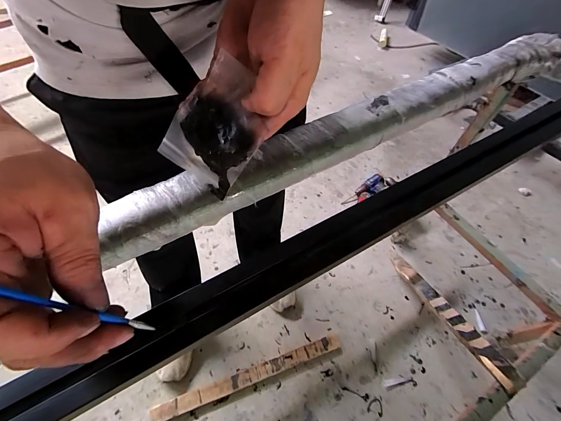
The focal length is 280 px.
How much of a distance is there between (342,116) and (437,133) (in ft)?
4.556

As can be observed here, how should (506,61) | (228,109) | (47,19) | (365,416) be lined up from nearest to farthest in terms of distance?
1. (228,109)
2. (47,19)
3. (506,61)
4. (365,416)

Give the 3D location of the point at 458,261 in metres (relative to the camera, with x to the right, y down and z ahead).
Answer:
(0.704, 0.201, 1.118)

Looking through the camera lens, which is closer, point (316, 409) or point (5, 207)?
point (5, 207)

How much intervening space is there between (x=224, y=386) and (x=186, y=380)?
12.5 centimetres

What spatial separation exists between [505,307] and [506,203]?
51.5 centimetres

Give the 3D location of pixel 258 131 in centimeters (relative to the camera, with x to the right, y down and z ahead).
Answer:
(-1.7, -6.3, 22.4)

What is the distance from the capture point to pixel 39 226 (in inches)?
5.90

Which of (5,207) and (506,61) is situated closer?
(5,207)

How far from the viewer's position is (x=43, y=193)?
5.97 inches

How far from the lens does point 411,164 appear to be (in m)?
1.427

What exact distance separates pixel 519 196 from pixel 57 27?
1.665 meters

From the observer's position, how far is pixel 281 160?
341 millimetres

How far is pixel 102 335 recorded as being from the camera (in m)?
0.161

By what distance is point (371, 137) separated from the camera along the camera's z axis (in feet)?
1.304

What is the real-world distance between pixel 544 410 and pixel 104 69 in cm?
136.0

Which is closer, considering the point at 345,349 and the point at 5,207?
the point at 5,207

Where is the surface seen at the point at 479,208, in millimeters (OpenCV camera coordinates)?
(918, -9, 1301)

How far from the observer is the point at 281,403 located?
2.785 ft

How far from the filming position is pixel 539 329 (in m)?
0.749

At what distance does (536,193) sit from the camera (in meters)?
1.289

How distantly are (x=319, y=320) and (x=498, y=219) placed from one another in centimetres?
92.4

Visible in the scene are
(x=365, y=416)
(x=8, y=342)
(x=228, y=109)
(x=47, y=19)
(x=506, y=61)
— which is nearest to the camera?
(x=8, y=342)
